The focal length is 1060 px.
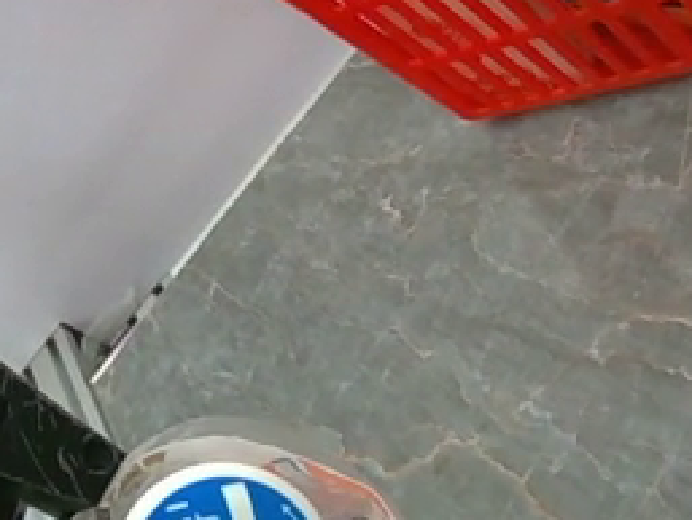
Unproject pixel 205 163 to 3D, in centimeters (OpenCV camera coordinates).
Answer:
(-10.1, -6.8, 76.3)

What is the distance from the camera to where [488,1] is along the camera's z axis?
476mm

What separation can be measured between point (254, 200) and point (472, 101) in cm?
18.7

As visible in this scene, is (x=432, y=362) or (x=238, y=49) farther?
(x=238, y=49)

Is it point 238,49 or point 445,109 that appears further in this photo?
point 238,49

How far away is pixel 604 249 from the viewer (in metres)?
0.481

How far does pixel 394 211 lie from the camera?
588 mm

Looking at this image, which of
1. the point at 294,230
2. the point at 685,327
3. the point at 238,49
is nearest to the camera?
the point at 685,327

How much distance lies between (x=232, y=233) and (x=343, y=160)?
9.3cm

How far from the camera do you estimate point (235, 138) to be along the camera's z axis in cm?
76.4

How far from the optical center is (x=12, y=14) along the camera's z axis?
0.662 meters

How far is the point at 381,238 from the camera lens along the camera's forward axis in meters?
0.584

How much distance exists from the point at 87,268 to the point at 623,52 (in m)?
0.425

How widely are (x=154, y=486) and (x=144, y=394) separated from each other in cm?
54.3

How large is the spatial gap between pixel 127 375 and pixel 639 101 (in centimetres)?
35.9

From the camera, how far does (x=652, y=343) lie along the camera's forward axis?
1.447 feet

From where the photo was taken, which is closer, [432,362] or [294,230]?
[432,362]

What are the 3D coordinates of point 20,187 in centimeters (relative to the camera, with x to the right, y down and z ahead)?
(-22.2, -4.9, 71.4)

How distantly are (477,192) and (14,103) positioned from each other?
31.9 centimetres

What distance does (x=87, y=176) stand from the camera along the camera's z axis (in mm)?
732

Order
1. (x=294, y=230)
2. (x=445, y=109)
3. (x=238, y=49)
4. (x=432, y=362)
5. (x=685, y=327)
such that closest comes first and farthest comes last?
(x=685, y=327) → (x=432, y=362) → (x=445, y=109) → (x=294, y=230) → (x=238, y=49)

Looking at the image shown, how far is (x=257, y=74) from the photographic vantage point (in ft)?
2.451

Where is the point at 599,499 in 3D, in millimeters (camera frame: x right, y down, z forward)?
(100, 95, 420)
